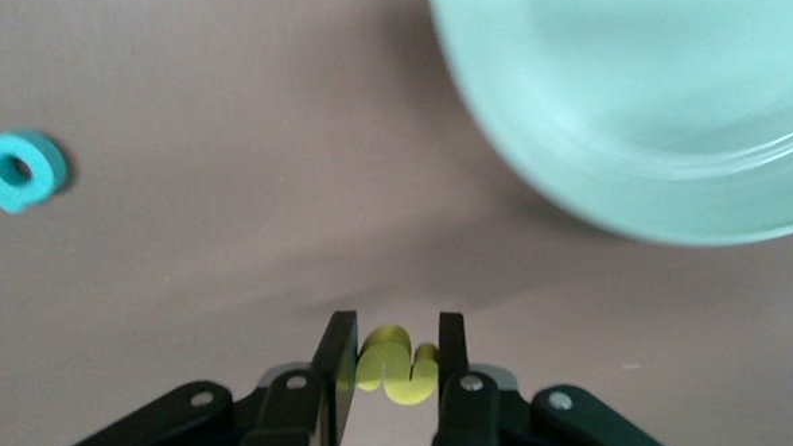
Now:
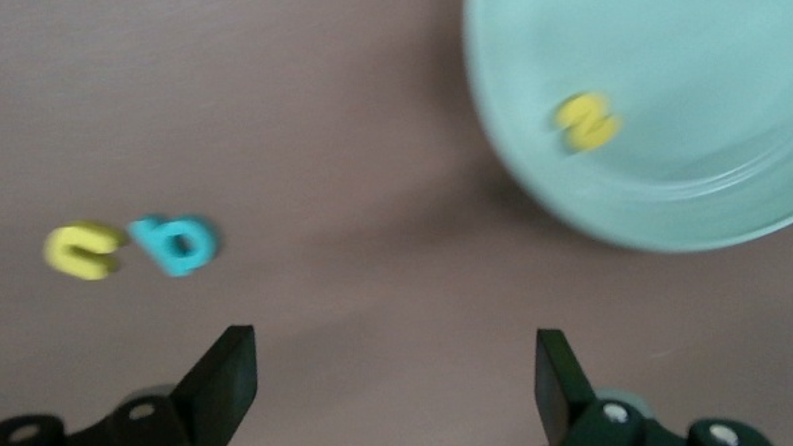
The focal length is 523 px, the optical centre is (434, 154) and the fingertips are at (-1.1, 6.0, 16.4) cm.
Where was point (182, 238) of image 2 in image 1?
[18, 161]
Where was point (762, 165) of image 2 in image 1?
out of view
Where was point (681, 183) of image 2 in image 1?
[690, 158]
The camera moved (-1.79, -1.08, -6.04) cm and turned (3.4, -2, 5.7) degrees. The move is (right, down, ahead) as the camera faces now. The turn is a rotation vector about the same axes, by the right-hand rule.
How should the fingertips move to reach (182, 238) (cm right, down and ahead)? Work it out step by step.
Same point in image 1: (18, 161)
Lens distortion: small
Without the rotation = (18, 161) rotated by (-3.4, 2, -5.7) degrees = (49, 231)
Parallax in x = 49 - 182 = -133 px
Pixels from centre = 49 - 434 = -385 px
Depth = (focal length × move right - pixels from centre × move ahead) / parallax = (523 × (-1.79) - (-385) × (-6.04)) / (-133) = (-936.17 - 2325.4) / (-133) = -3261.57 / (-133) = 24.5 cm
Right of the camera ≈ -12.0 cm
Down from the camera ≈ 4.0 cm
From the fingertips = (right, down, depth) - fingertips = (-12.0, 4.0, 24.5) - (-1.1, 6.0, 16.4) = (-10.9, -2.0, 8.1) cm
Between the fingers? no
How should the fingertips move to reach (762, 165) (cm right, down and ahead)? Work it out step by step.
Same point in image 1: out of view, so can't triangulate
Depth by eye ≈ 23.8 cm
Right of the camera ≈ 15.1 cm
Down from the camera ≈ 0.5 cm
From the fingertips = (right, down, depth) - fingertips = (15.1, 0.5, 23.8) - (-1.1, 6.0, 16.4) = (16.2, -5.5, 7.4) cm
Between the fingers? no
